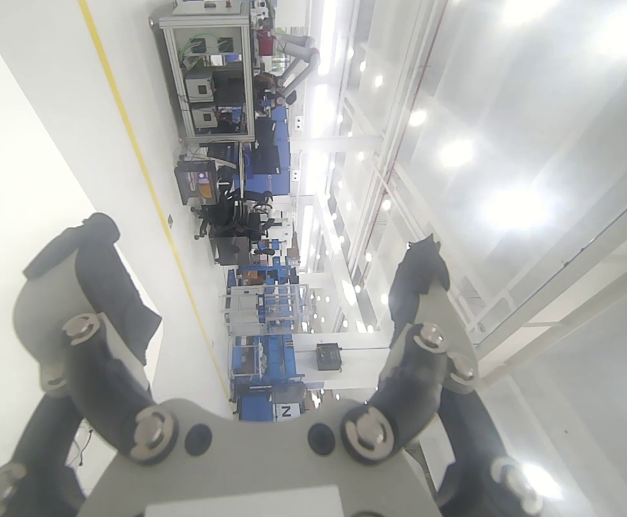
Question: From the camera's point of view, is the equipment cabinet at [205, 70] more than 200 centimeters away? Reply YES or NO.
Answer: YES.

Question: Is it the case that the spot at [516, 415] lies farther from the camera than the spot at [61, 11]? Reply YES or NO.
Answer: YES.

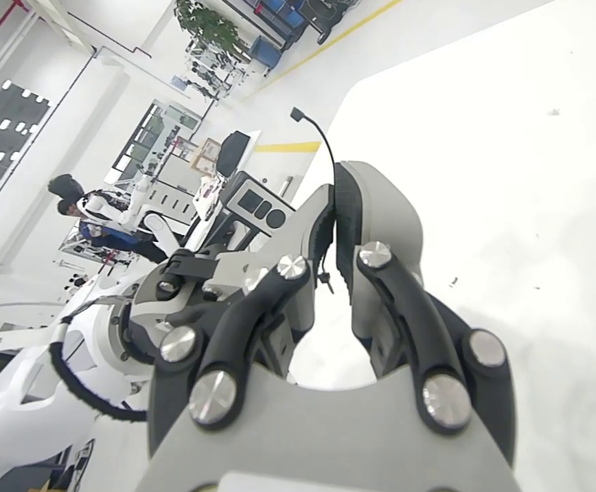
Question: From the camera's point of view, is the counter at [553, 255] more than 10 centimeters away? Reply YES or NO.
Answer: YES.

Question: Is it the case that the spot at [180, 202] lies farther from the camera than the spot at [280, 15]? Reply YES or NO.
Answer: NO.

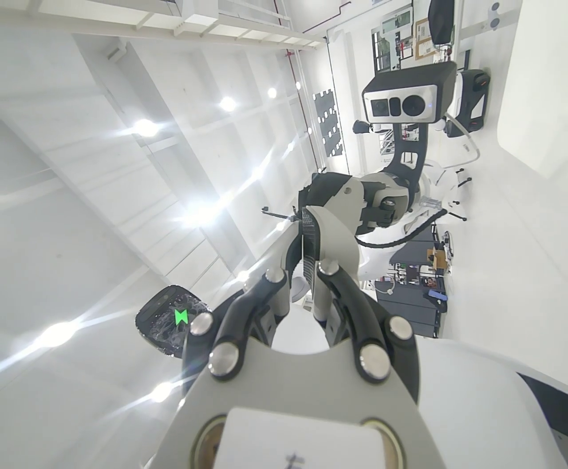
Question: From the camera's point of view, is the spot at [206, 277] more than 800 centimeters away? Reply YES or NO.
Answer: NO.

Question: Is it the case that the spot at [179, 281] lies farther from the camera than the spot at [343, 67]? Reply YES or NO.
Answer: NO.

